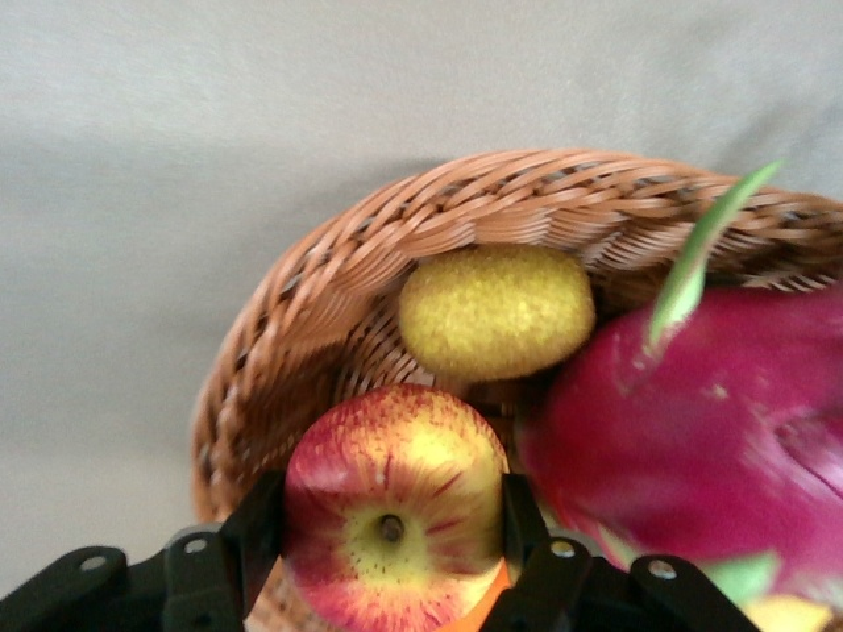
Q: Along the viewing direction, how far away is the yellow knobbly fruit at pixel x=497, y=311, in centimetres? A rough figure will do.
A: about 16 cm
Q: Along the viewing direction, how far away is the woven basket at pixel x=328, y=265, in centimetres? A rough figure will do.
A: about 15 cm
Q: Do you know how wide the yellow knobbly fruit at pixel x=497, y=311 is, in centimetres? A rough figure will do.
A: about 4 cm
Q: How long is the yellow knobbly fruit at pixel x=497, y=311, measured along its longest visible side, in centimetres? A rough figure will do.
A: about 6 cm
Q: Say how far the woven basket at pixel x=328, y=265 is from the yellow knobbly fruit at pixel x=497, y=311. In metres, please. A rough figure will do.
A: about 0.05 m
